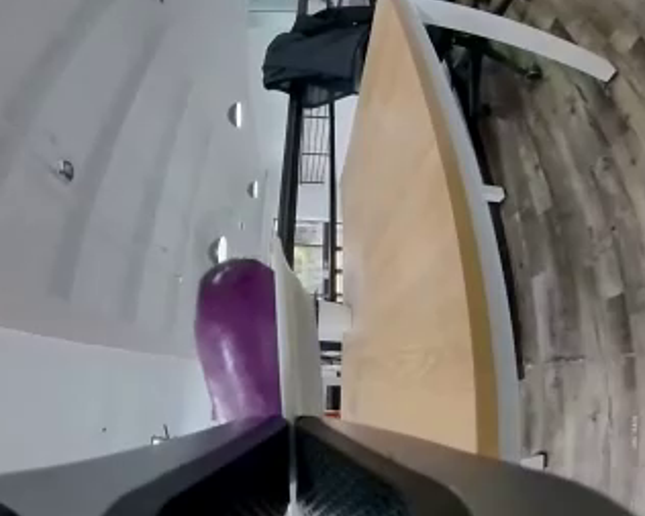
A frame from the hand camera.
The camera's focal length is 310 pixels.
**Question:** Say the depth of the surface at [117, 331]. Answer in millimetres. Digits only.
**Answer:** 1789

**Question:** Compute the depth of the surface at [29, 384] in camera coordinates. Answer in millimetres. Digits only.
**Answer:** 2093

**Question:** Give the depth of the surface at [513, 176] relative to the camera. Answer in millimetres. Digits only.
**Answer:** 1232

